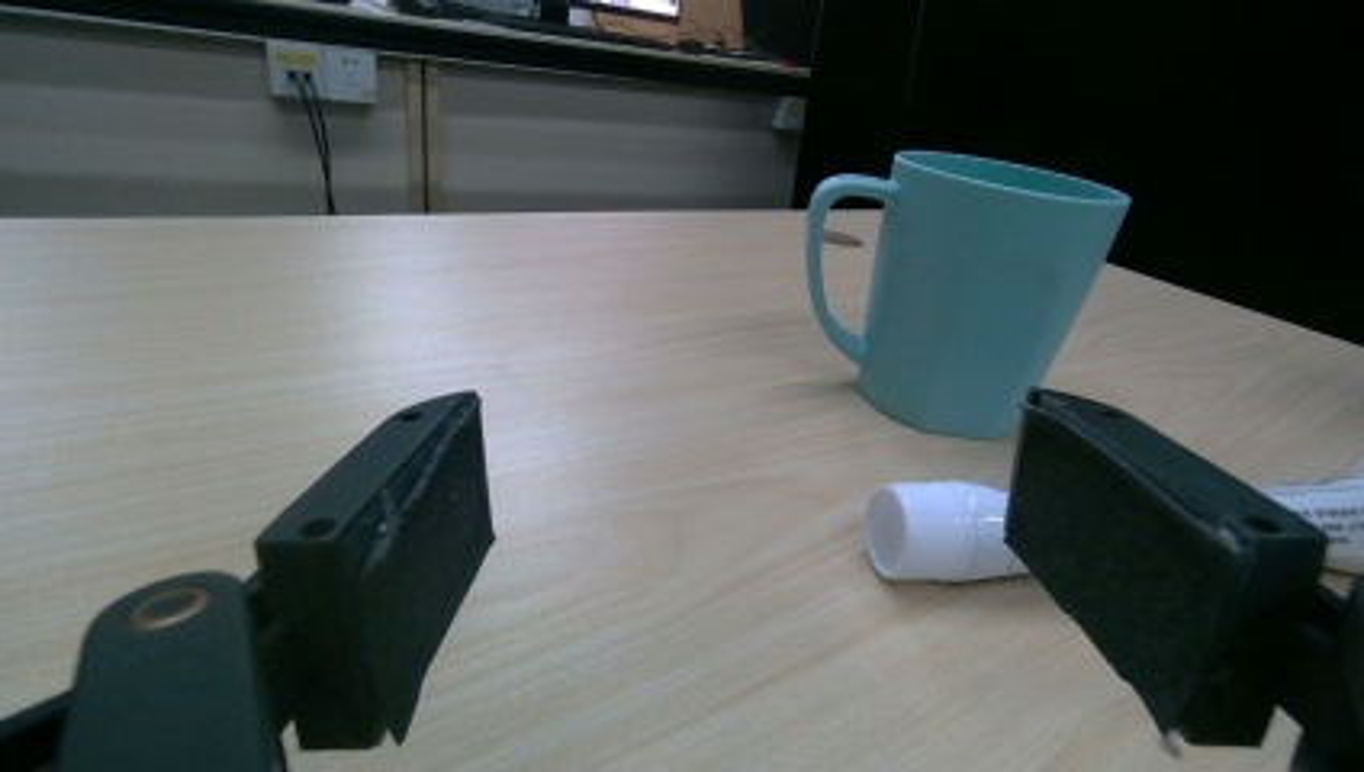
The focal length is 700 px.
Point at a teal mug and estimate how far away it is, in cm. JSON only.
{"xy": [995, 236], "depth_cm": 24.4}
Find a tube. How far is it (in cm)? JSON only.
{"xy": [934, 522], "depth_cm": 19.0}
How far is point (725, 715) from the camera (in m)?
0.156
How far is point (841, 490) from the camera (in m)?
0.242
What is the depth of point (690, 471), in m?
0.240
